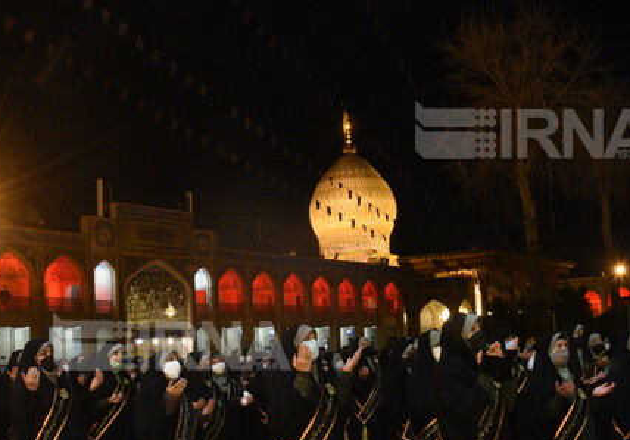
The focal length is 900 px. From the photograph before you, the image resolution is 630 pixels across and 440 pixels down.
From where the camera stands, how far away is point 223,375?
1175 centimetres

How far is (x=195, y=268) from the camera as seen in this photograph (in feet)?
128

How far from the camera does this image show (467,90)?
26096 mm

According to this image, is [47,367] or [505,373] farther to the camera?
[47,367]

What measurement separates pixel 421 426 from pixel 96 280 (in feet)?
102

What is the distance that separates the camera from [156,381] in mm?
7187

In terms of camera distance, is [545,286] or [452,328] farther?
[545,286]

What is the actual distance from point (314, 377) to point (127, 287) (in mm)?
30695

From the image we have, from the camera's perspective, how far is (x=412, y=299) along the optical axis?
51780 millimetres

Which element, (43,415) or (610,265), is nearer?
(43,415)

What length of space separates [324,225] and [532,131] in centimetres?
2697

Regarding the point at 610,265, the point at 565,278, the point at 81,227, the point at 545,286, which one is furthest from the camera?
the point at 565,278

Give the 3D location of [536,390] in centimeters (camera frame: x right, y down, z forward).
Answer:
(178, 138, 719)

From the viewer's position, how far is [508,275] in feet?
155

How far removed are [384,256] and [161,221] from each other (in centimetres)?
1758

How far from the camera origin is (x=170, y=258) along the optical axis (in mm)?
37885

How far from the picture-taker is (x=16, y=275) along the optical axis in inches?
1342

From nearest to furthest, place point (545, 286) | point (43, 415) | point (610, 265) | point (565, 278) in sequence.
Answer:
point (43, 415)
point (545, 286)
point (610, 265)
point (565, 278)

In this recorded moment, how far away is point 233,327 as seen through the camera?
41623 mm

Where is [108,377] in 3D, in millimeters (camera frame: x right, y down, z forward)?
(-2441, 1855, 10376)

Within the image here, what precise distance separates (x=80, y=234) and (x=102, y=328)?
15.2ft

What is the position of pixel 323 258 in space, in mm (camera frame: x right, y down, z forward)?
(419, 2110, 48631)

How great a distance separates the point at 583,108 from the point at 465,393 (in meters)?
22.2
